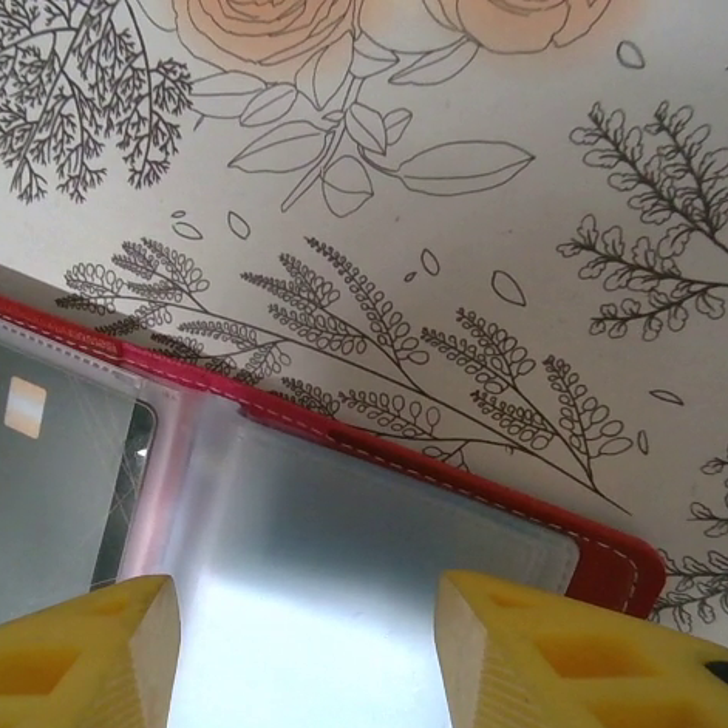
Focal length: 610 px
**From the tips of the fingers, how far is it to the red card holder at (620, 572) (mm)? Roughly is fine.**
52 millimetres away.

